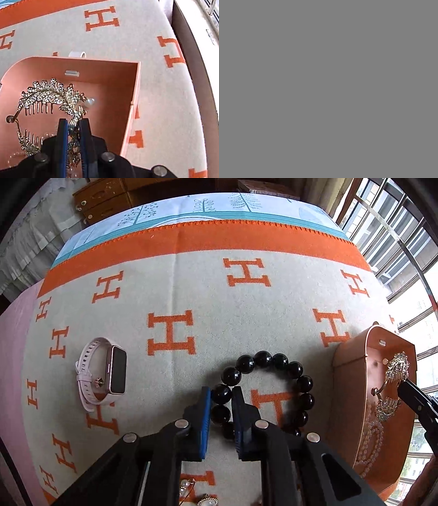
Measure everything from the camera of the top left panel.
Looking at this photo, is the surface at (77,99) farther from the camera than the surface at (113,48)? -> No.
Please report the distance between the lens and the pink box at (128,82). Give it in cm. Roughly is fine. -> 15 cm.
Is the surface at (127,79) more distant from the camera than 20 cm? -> No.
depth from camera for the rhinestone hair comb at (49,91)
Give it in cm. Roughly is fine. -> 13 cm.
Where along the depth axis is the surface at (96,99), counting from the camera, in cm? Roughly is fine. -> 17 cm.
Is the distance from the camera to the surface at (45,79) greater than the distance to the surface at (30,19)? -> No.
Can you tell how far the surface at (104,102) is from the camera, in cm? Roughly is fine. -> 17 cm.
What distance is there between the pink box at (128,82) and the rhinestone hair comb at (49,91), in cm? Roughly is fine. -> 7 cm.
